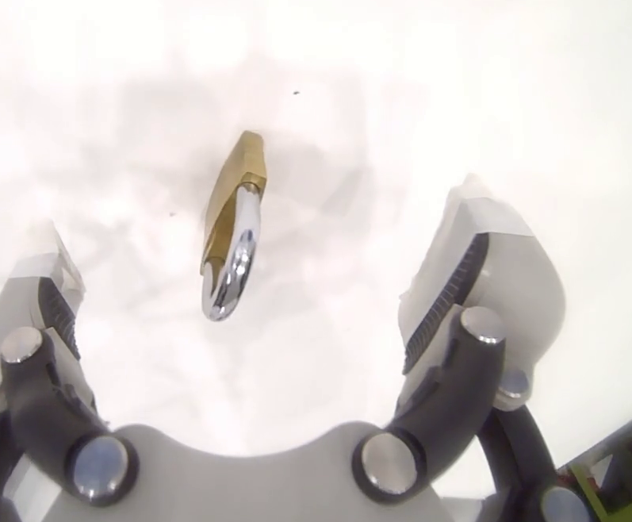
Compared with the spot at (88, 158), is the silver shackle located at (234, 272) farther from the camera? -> no
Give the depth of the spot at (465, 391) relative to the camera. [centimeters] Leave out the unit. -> 7.9
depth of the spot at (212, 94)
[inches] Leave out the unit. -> 5.0
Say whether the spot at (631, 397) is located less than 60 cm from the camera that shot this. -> yes
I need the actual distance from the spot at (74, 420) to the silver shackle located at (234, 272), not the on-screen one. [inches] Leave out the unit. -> 1.8
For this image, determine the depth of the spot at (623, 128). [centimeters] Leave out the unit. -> 16.3
